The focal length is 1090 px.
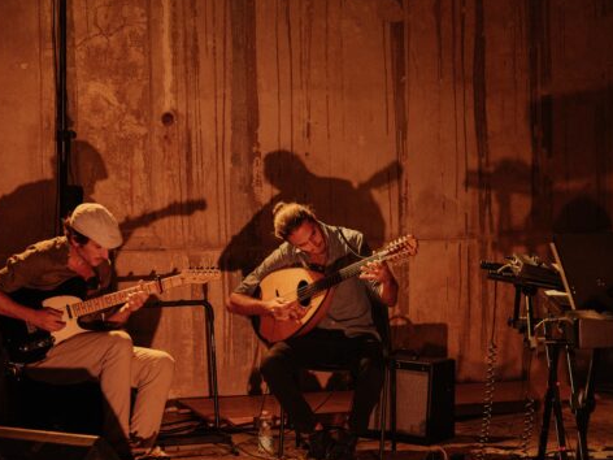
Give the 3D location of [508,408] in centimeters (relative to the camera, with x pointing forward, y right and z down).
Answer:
(694, 130, 115)

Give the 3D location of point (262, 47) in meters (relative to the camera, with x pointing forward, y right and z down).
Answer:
(7.34, -0.29, -1.23)

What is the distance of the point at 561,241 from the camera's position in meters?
4.55

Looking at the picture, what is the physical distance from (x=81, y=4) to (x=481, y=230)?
3168mm

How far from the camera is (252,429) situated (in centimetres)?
652

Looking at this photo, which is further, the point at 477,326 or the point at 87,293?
the point at 477,326

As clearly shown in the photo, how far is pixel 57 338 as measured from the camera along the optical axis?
215 inches

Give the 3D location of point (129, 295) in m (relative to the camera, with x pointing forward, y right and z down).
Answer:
(5.60, -0.90, 0.33)

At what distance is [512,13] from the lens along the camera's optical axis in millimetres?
7855

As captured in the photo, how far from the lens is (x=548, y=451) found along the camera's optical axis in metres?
5.89

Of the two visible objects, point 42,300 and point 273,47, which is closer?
point 42,300

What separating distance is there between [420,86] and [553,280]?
2.95m

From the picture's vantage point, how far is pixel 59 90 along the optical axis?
669 centimetres

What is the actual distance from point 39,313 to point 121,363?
471 millimetres

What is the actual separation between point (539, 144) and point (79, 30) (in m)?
3.36

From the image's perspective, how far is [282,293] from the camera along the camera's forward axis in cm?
619

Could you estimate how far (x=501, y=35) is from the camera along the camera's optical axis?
7835 millimetres

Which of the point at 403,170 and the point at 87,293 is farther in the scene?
the point at 403,170

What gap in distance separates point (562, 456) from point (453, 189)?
10.2 feet

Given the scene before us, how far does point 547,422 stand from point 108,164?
335 centimetres

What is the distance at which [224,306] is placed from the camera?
7.28m
